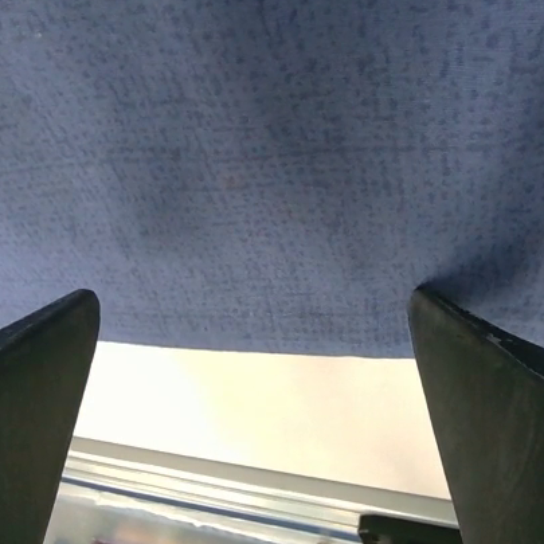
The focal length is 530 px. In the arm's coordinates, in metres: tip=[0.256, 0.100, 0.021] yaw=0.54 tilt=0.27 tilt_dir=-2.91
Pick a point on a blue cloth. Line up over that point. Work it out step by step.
Blue cloth: at (249, 122)
Going straight down, the gripper lands at: (259, 280)
Gap right in the image ≈ -0.002 m
Gap up in the image ≈ 0.056 m
Image right, in the arm's axes = (cos(yaw), sin(yaw)) = (cos(0.54), sin(0.54)) = (0.858, 0.514)
Image up, in the arm's axes = (-sin(yaw), cos(yaw)) = (-0.514, 0.858)
Move = gap right × image right + gap up × image up = -0.002 × (0.858, 0.514) + 0.056 × (-0.514, 0.858) = (-0.030, 0.047) m
Goal = tip + move = (0.256, 0.100) + (-0.030, 0.047) = (0.226, 0.147) m
Distance to move = √((-0.030)² + 0.047²) = 0.056 m
Lined up before the move (within 0.02 m)? 0.056 ≥ 0.02, so no
